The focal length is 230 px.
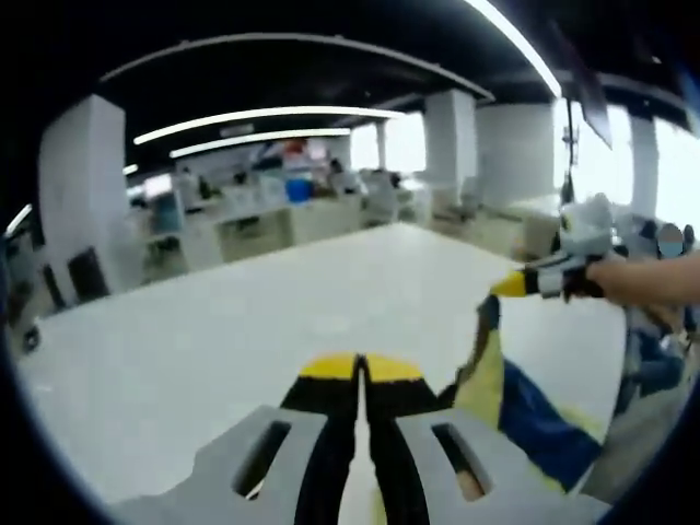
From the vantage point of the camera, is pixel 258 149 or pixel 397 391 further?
pixel 258 149

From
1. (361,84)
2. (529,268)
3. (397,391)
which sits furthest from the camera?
(361,84)

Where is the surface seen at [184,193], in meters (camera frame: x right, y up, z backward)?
(-3.130, 1.126, -3.184)

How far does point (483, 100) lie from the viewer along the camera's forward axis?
375.0 centimetres

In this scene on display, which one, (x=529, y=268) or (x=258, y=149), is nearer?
(x=529, y=268)

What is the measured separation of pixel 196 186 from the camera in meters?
3.341

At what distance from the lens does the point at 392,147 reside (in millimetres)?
6534

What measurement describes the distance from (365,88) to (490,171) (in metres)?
3.279

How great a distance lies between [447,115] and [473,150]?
0.897 meters

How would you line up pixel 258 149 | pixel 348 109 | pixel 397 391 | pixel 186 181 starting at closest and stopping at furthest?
pixel 397 391, pixel 186 181, pixel 348 109, pixel 258 149

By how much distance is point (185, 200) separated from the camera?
3232 mm

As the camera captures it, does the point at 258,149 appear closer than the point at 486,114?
No

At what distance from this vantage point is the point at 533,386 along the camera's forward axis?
0.872 ft

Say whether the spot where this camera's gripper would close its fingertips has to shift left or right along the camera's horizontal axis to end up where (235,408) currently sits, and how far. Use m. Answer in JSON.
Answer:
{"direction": "left", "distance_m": 0.206}

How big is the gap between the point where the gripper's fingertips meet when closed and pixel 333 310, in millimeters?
456

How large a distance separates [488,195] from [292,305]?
5402mm

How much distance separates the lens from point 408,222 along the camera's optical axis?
246.0 cm

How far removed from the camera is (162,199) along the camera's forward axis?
153.0cm

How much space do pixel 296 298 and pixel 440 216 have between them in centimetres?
421.0

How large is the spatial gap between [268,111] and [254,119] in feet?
4.152

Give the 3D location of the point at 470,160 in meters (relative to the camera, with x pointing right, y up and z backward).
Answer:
(2.242, 1.929, -4.025)

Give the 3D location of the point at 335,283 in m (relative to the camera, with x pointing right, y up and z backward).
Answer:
(-0.072, -0.083, -0.691)

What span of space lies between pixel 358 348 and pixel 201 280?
0.668 m

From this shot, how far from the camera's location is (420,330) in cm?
47.4

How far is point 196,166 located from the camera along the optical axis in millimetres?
6040

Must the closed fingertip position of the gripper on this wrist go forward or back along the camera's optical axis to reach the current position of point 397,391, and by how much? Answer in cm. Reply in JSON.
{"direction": "back", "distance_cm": 4.7}

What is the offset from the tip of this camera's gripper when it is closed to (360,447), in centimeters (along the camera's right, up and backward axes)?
(0.4, -21.4, -11.6)
